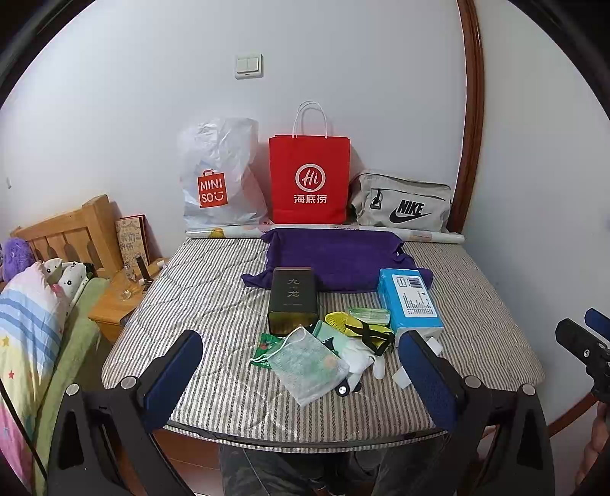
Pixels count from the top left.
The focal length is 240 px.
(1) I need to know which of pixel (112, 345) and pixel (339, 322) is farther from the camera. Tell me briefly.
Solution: Of pixel (112, 345) and pixel (339, 322), the one sitting further away is pixel (112, 345).
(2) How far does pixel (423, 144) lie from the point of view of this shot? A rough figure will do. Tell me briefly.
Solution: Relative to the camera, pixel (423, 144) sits at a depth of 68 centimeters.
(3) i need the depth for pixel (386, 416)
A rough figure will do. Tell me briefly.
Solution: The estimated depth of pixel (386, 416) from the camera is 27 centimeters.
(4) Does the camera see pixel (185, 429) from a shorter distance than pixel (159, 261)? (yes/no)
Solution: Yes
